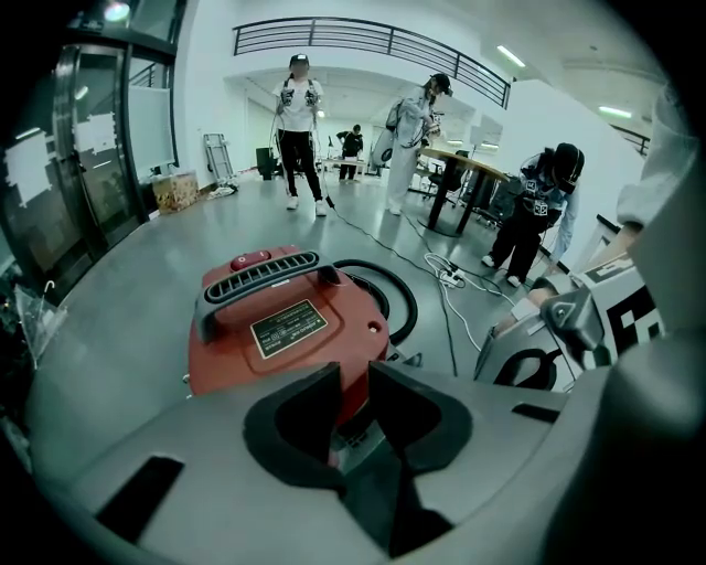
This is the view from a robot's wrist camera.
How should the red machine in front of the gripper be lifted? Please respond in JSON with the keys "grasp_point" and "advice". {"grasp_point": "the handle on top", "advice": "Grip the handle securely, lift slowly while keeping the machine level, and take care not to snag the black hose or cable beside it."}
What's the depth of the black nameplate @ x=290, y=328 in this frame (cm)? 14.1 centimetres
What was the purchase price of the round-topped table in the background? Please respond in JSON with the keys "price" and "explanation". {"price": null, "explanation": "The purchase price of the table cannot be determined from the photo."}
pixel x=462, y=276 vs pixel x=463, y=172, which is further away Pixel x=463, y=172
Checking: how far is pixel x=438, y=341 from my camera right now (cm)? 64.7 centimetres
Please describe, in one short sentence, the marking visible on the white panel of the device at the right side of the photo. The white panel bears a blocky black-and-white pattern resembling a square fiducial marker.
